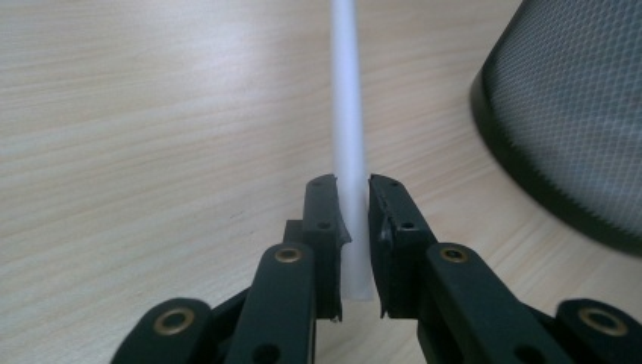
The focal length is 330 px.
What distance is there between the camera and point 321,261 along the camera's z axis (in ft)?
0.257

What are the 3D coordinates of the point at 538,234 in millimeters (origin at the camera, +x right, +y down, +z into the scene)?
(124, 30, 186)

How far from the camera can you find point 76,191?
14.0 centimetres

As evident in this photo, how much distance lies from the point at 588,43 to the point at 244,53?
0.190 m

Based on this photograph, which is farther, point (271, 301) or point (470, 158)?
point (470, 158)

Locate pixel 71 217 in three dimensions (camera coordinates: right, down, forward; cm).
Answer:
(-10.2, 1.4, 13.3)

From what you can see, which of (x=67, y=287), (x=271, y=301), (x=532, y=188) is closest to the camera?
(x=271, y=301)

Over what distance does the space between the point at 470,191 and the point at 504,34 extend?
0.113 meters

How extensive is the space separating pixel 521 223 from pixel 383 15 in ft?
0.689

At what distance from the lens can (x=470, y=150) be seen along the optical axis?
0.214 meters

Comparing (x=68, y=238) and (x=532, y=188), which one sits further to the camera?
(x=532, y=188)

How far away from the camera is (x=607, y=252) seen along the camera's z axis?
0.190 meters

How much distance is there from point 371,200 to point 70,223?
0.400ft

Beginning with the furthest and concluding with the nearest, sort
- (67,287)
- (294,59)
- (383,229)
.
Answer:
1. (294,59)
2. (67,287)
3. (383,229)

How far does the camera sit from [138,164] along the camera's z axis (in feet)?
0.504

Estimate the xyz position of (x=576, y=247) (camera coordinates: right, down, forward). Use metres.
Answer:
(0.146, 0.038, 0.187)

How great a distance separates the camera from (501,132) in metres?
0.206

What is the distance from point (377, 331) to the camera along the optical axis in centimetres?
13.6

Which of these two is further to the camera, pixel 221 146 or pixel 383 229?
pixel 221 146

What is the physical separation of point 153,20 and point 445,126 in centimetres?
20.8

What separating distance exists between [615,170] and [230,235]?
193 mm

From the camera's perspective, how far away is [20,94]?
161 mm

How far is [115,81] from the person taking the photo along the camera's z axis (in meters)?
0.179
